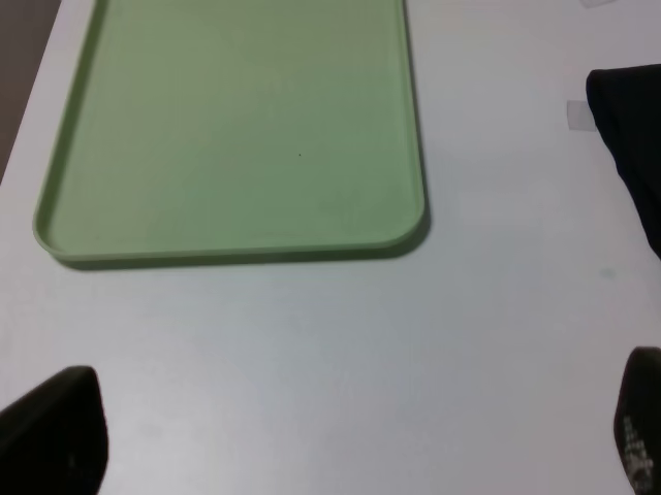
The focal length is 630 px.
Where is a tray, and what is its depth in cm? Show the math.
Pixel: (234, 129)
Edges: (59, 133), (416, 133)
Apparent span = 416 - 59 = 357 px
True span ≈ 25.6 cm
Depth = focal length · true span / apparent span = 630 · 25.6 / 357 = 45.2 cm
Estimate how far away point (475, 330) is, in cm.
36.3
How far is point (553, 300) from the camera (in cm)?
37.0
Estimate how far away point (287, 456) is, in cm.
33.1
